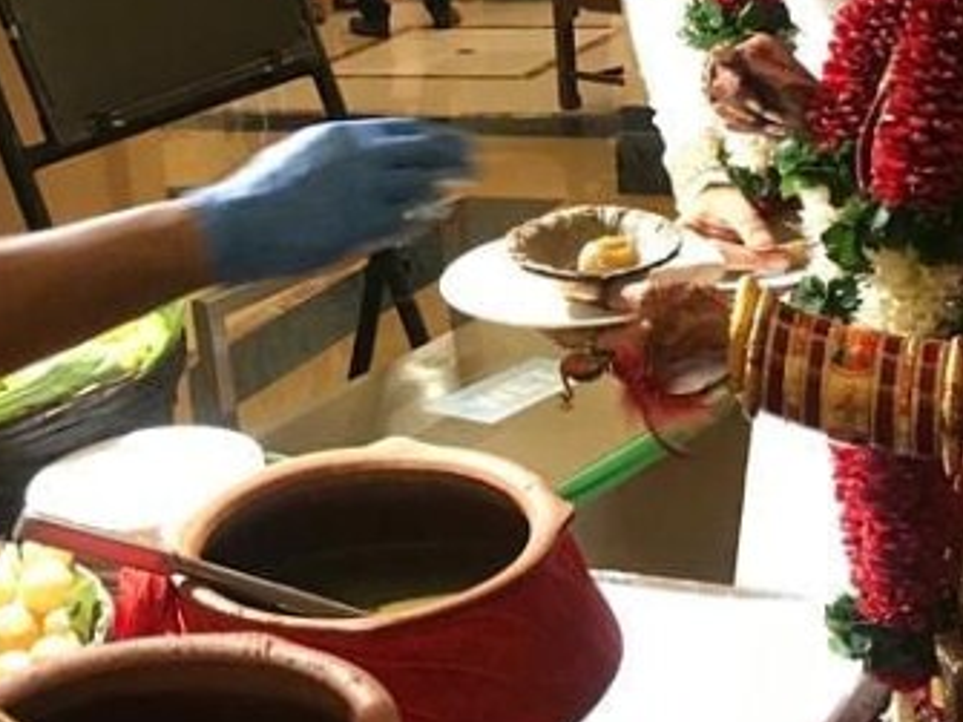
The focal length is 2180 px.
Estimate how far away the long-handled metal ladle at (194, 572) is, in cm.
120.1
